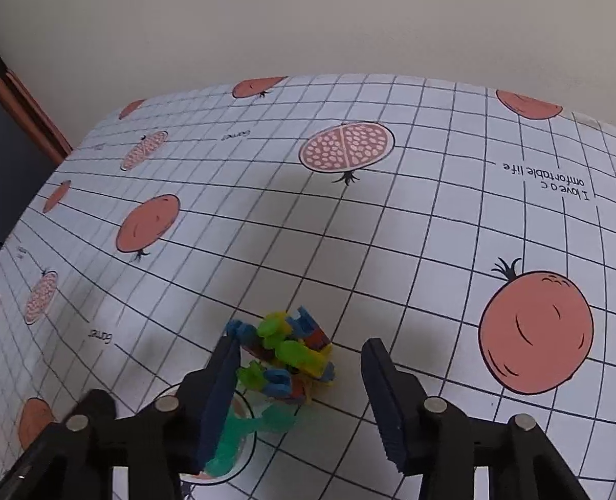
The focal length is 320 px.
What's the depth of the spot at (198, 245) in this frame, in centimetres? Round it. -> 21
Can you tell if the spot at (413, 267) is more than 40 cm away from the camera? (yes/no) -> No.
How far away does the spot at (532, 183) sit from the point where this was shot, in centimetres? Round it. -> 17
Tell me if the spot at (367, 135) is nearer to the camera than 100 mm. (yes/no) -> No.
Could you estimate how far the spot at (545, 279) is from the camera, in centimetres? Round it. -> 13
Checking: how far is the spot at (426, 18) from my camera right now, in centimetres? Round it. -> 22
